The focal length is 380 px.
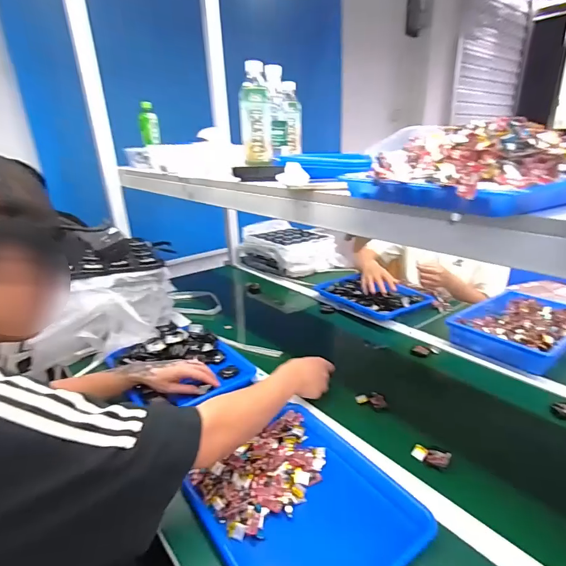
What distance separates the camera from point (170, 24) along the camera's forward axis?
4.099ft

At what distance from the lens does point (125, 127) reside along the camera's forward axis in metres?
1.256

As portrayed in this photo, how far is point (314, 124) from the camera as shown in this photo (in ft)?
6.210

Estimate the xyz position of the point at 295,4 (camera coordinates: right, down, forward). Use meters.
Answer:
(0.054, -1.070, 1.537)

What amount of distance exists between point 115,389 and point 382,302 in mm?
716

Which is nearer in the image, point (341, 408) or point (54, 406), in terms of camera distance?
point (54, 406)

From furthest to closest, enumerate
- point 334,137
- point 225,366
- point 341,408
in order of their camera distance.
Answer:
1. point 334,137
2. point 225,366
3. point 341,408

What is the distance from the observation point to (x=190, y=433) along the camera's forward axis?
0.477 meters

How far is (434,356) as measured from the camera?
2.856ft

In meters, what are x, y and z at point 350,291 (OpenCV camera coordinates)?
(0.212, 0.029, 1.172)

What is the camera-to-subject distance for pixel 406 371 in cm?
85.4

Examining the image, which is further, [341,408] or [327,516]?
[341,408]

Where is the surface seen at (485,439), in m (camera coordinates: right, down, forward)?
(0.377, 0.293, 0.669)

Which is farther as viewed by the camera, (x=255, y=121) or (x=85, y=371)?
(x=85, y=371)

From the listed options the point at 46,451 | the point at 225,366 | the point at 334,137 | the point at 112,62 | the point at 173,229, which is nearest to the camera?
the point at 46,451

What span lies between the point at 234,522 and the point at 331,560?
0.136 metres

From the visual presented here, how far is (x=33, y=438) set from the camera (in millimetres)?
395

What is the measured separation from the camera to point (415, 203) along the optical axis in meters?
0.419

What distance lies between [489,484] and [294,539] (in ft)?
0.910

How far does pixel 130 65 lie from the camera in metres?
1.222

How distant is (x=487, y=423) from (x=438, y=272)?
543mm

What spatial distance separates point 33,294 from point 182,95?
3.484 feet

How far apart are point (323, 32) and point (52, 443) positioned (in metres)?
1.882
